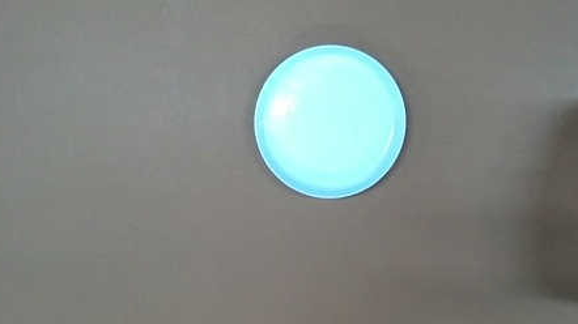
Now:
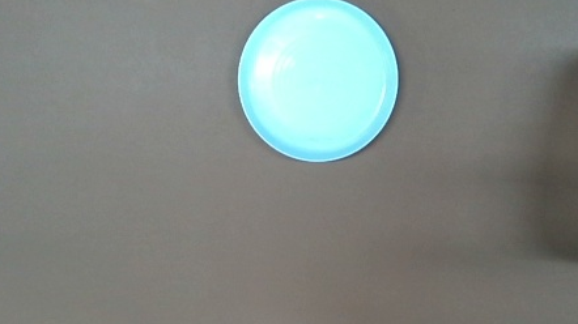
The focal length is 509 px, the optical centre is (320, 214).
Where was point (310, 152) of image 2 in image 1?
[320, 188]
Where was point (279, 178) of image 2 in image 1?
[289, 213]
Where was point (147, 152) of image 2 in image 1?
[163, 184]
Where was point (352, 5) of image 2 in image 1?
[364, 54]
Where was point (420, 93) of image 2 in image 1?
[426, 136]
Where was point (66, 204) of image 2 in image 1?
[81, 232]
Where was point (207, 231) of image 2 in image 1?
[217, 262]
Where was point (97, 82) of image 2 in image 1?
[120, 117]
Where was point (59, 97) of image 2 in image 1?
[83, 129]
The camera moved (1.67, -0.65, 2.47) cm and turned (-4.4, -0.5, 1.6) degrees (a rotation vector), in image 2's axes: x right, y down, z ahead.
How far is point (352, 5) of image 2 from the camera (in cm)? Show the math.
Match in image 1: (364, 54)
Lens distortion: small
Without the rotation = (364, 54) rotated by (4.4, 0.5, -1.6) degrees = (365, 8)
Disparity in x = 365 - 352 = 13 px
Pixels from centre = 365 - 320 = 45 px
Depth = (focal length × move right - pixels from centre × move ahead) / disparity = (509 × 1.67 - 45 × 2.47) / 13 = (850.03 - 111.15) / 13 = 738.88 / 13 = 56.8 cm
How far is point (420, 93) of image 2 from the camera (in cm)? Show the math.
Match in image 1: (426, 136)
Lens distortion: small
Without the rotation = (426, 136) rotated by (4.4, 0.5, -1.6) degrees = (429, 92)
Disparity in x = 429 - 420 = 9 px, too small to triangulate
Estimated depth ≈ 60.1 cm
